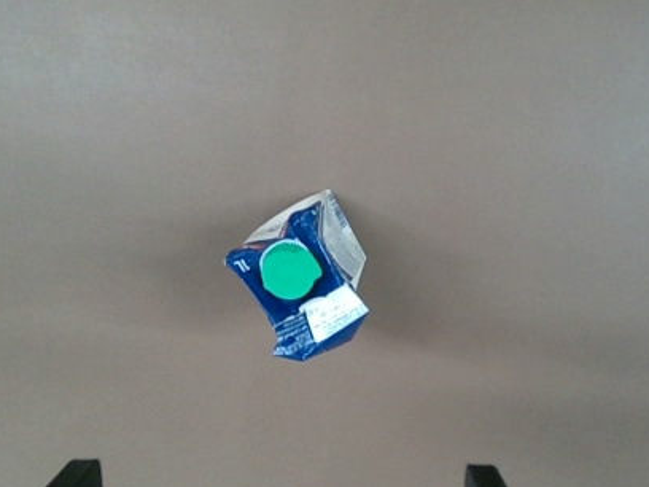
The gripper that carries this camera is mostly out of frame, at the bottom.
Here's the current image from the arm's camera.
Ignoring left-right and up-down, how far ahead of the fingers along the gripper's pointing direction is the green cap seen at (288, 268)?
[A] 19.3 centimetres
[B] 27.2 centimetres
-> A
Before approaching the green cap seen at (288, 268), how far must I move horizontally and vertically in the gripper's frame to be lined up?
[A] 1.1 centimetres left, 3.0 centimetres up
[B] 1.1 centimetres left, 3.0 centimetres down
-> A
